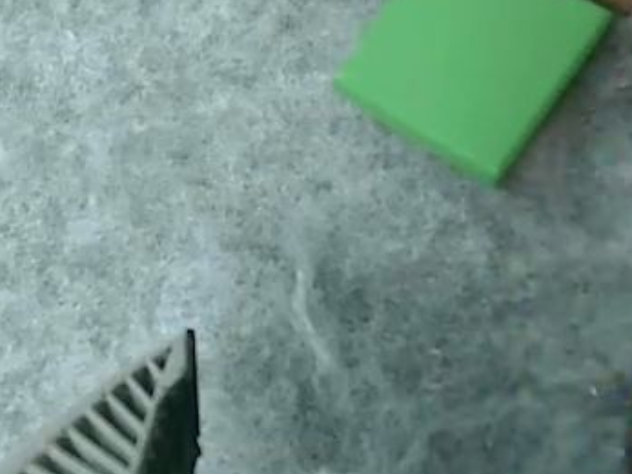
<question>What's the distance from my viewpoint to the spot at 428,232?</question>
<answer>It's roughly 15.1 cm from the lens.</answer>
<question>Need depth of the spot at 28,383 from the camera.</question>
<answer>Estimated at 16.1 cm.</answer>
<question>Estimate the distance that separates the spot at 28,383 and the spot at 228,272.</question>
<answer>My estimate is 4.6 cm.</answer>
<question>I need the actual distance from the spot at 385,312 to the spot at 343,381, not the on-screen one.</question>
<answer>About 1.5 cm apart.</answer>
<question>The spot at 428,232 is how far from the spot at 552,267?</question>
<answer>Somewhere around 2.2 cm.</answer>
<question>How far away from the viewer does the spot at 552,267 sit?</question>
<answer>That's 14.5 cm.</answer>
